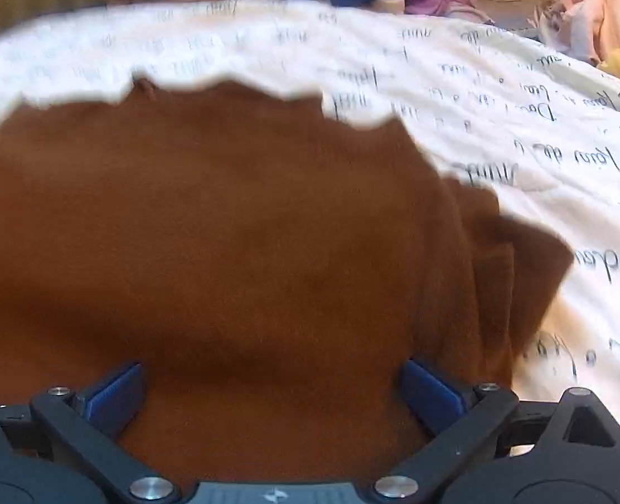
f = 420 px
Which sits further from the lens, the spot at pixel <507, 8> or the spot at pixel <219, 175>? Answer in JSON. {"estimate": "spot at pixel <507, 8>"}
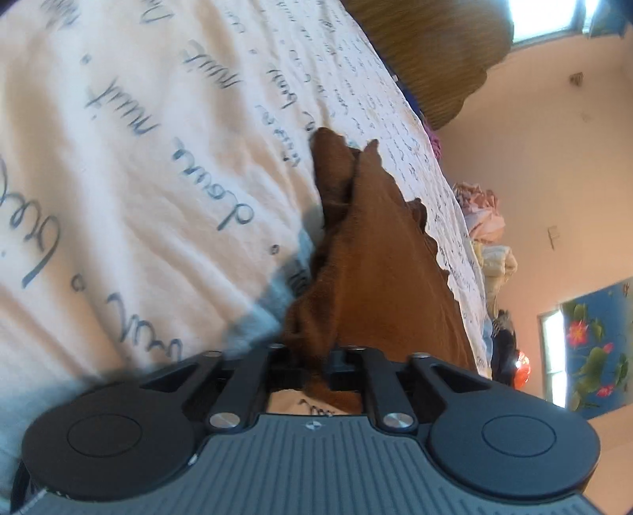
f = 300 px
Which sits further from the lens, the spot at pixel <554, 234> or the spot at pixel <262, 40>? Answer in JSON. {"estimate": "spot at pixel <554, 234>"}
